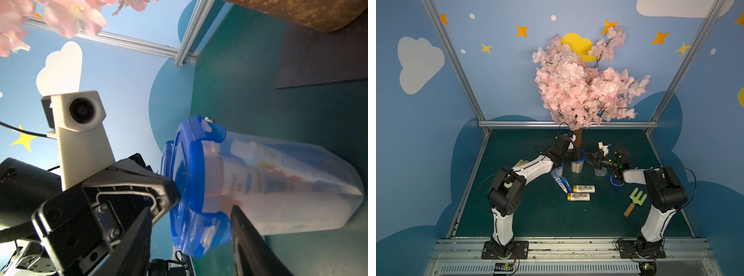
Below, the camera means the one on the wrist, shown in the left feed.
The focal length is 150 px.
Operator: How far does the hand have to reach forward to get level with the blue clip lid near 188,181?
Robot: 0.9 centimeters.
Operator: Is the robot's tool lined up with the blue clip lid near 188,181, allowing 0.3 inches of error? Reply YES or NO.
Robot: NO.
